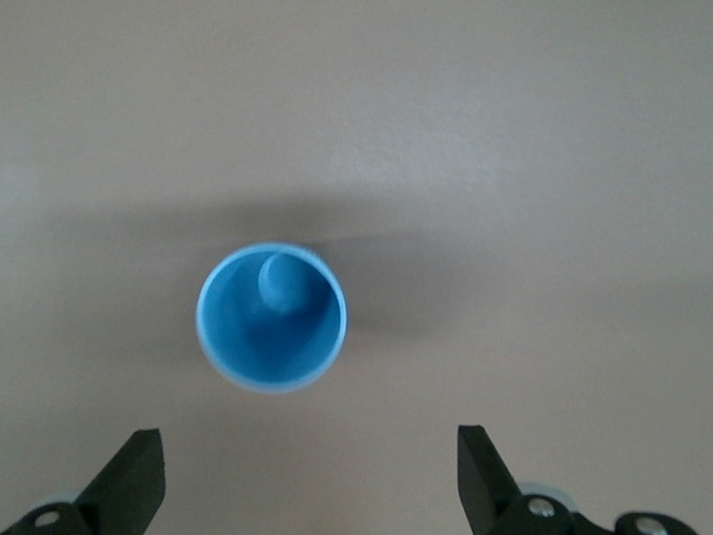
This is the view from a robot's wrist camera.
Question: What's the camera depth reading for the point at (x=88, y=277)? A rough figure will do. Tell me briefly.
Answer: Its depth is about 372 mm.

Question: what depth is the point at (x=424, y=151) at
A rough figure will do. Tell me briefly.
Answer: Maybe 359 mm.

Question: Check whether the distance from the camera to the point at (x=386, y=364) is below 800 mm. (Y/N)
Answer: Y.

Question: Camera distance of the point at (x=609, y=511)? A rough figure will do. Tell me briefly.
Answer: Close to 400 mm.

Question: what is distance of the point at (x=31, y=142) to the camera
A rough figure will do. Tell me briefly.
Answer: 356 mm, roughly.

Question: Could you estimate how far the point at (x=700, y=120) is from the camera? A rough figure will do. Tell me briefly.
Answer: The point at (x=700, y=120) sits about 354 mm away.

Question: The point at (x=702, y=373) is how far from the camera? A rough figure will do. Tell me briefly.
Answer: Looks like 383 mm.

